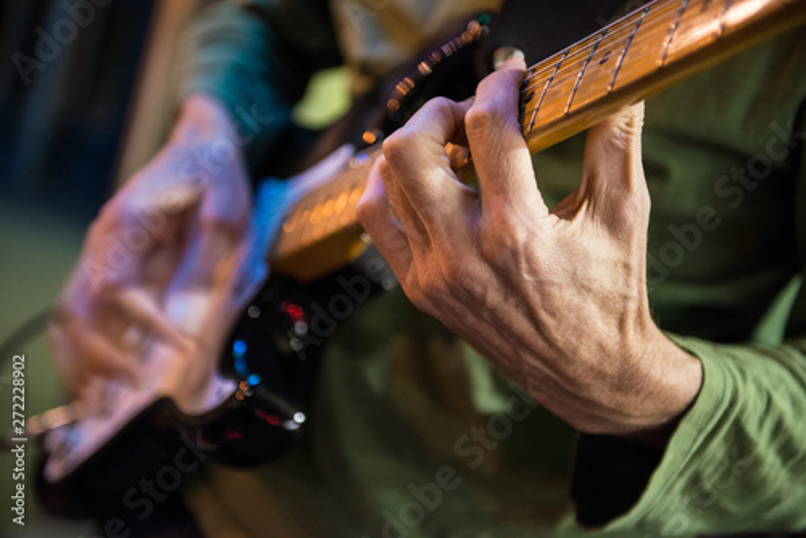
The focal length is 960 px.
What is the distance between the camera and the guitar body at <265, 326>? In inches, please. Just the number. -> 18.9
